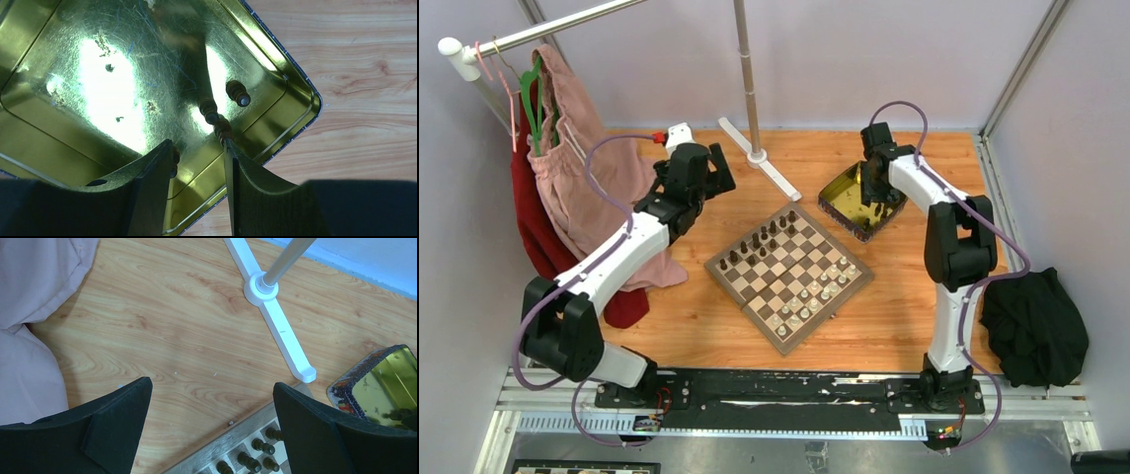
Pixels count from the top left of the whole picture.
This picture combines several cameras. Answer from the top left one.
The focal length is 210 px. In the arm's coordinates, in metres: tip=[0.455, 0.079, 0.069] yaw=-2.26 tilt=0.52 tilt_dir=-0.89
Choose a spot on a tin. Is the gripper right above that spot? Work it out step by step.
Tin: at (59, 88)
Going straight down, the gripper lands at: (194, 122)
Gap right in the image ≈ -0.104 m
Gap up in the image ≈ 0.035 m
Image right, in the arm's axes = (cos(yaw), sin(yaw)) = (cos(-2.26), sin(-2.26)) = (-0.636, -0.772)
Image up, in the arm's axes = (-sin(yaw), cos(yaw)) = (0.772, -0.636)
Move = gap right × image right + gap up × image up = -0.104 × (-0.636, -0.772) + 0.035 × (0.772, -0.636) = (0.093, 0.058) m
Target = tip + move = (0.455, 0.079) + (0.093, 0.058) = (0.548, 0.137) m
Distance to move = √(0.093² + 0.058²) = 0.110 m
Lined up (within 0.02 m)? 0.110 ≥ 0.02, so no
